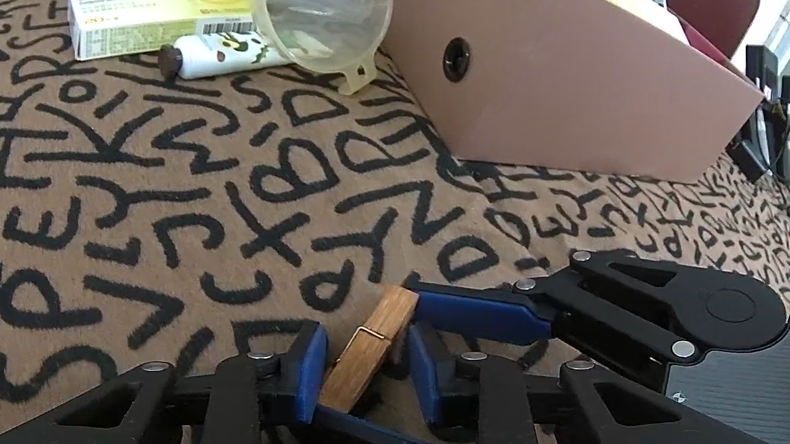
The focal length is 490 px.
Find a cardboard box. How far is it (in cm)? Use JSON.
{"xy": [114, 19], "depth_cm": 22.7}
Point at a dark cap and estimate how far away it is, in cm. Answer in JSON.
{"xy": [168, 57], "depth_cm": 23.3}
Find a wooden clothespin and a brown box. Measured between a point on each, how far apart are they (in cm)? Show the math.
Wooden clothespin: pixel (348, 379), depth ≈ 13.8 cm
Brown box: pixel (568, 81), depth ≈ 24.4 cm
Gap in the image plane ≈ 17.0 cm
Depth gap = 24.4 − 13.8 = 10.6 cm
Total distance = √(gap in the image plane² + depth gap²) = √(17.0² + 10.6²) = 20.0 cm
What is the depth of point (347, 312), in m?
0.18
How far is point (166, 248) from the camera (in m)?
0.17
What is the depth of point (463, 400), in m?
0.10
